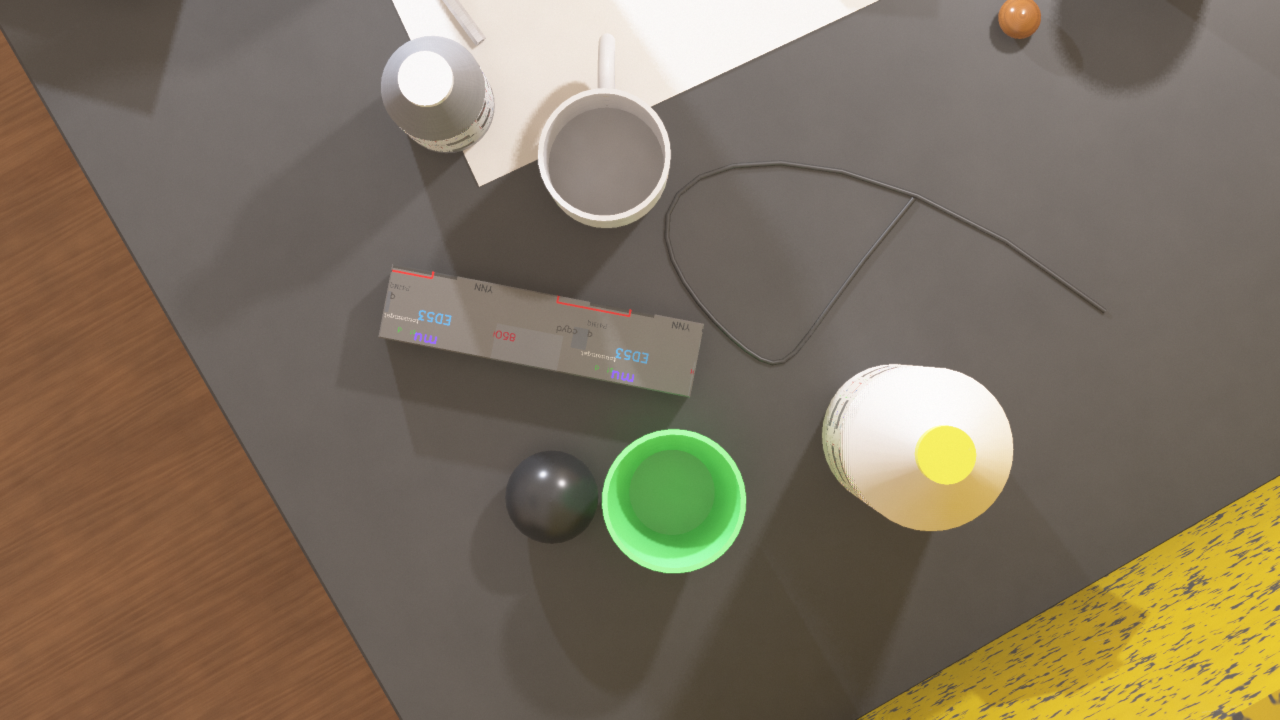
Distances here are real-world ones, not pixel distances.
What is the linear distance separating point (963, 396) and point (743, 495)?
0.196 metres

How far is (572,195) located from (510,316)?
3.60 inches

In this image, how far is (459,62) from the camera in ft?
5.340

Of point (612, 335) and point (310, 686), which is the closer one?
point (612, 335)

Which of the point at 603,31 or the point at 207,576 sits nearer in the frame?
the point at 603,31

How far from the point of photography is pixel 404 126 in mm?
1643

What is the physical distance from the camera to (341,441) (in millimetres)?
1776

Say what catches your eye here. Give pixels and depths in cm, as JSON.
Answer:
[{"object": "bottle", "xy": [438, 94], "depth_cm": 159.1}, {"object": "mug", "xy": [604, 152], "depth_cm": 177.0}]

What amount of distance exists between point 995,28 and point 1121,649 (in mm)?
437

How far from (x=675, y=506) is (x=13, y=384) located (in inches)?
33.75

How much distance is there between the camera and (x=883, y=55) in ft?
5.824

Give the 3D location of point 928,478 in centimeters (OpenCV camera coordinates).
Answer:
(14.8, 6.1, 147.9)

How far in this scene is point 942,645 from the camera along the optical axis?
177.7 cm

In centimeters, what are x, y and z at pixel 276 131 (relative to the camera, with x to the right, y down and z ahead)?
(-22.5, -14.1, 177.5)

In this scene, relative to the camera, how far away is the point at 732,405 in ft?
5.828

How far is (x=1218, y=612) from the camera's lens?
1479 millimetres

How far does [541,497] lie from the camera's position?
172.0cm
